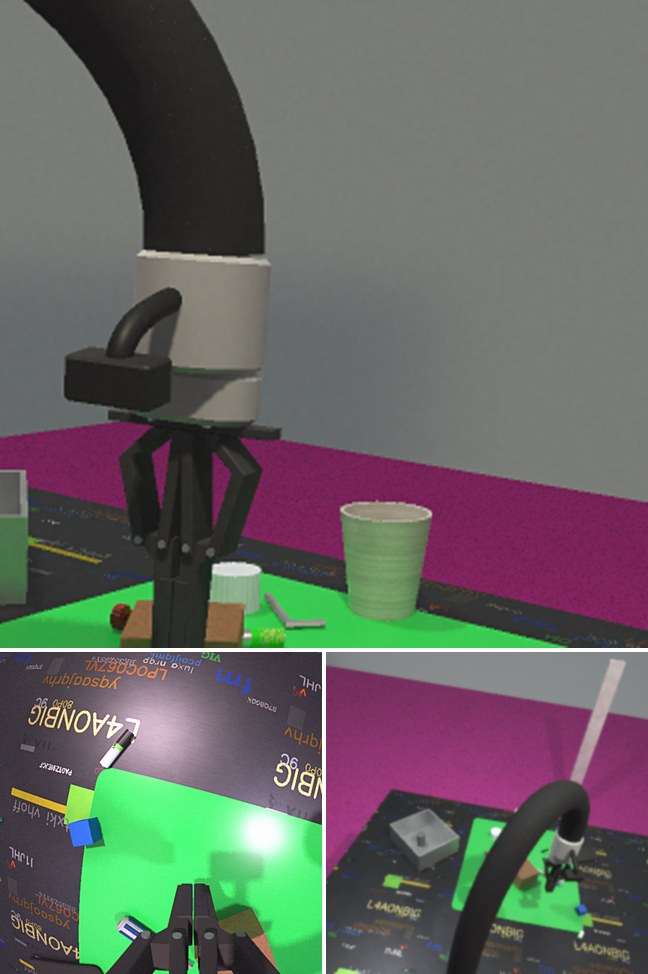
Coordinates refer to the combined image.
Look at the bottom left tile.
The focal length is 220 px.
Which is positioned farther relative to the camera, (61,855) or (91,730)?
(61,855)

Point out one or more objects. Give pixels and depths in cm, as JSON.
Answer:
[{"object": "block", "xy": [85, 831], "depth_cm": 20.8}, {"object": "battery", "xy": [117, 748], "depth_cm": 21.1}]

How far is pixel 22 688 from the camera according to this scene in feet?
0.76

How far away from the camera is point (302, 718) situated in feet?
0.63

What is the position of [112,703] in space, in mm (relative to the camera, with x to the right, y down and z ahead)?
(-56, -119, 217)

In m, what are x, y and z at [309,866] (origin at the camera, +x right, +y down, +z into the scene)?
(0.169, 0.064, 0.205)

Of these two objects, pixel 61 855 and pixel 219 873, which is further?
pixel 61 855

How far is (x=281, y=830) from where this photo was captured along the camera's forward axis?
206 millimetres

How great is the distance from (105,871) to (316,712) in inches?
12.00

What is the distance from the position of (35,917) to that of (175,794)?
0.886 ft

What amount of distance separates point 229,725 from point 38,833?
253mm

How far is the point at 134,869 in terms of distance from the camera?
0.23 meters

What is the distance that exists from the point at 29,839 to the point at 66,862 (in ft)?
0.21

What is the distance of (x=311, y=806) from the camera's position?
0.20m

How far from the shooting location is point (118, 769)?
0.732 ft

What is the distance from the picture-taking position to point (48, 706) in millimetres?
227

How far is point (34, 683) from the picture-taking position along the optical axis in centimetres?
22.8
